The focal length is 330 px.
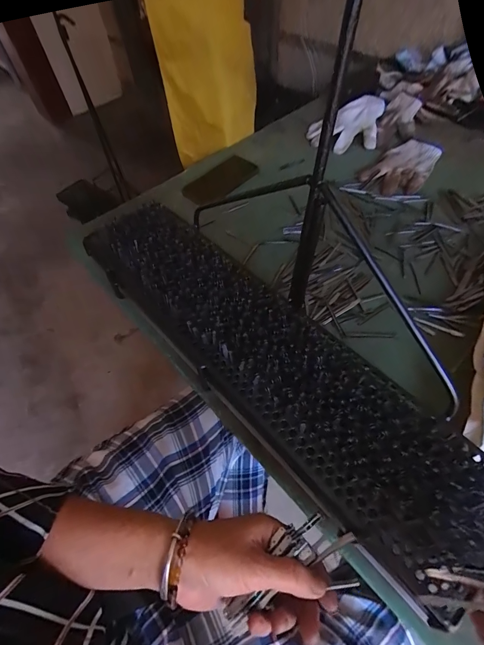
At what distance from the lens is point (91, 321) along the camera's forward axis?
151.9 cm

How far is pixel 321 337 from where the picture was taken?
0.375 m

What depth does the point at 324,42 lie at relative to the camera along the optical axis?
0.838 meters

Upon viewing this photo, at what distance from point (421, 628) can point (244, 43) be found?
2.973 feet

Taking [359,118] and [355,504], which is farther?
[359,118]

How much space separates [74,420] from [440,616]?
1.098 meters

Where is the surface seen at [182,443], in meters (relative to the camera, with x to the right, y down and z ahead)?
(-0.082, 0.168, 0.447)

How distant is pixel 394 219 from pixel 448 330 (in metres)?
0.250

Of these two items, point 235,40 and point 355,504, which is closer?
point 355,504

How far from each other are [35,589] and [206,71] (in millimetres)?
769

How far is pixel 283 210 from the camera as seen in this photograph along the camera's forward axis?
2.179 feet

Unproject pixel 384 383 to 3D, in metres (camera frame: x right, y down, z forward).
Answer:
(0.150, 0.064, 0.346)

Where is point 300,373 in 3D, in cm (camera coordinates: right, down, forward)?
(6.2, 5.4, 34.6)

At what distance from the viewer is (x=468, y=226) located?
589 mm

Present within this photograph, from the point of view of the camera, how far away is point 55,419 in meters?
1.092

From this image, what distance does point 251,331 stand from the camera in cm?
37.9

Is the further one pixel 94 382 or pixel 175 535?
pixel 94 382

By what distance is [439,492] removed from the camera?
0.279 meters

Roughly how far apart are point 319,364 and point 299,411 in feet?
0.191

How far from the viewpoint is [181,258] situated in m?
0.456

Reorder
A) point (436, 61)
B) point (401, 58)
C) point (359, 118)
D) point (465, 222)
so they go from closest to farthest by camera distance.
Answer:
point (465, 222) → point (359, 118) → point (436, 61) → point (401, 58)

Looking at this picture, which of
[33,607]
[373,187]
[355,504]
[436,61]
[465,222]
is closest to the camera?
[33,607]

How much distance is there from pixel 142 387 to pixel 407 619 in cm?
92.4
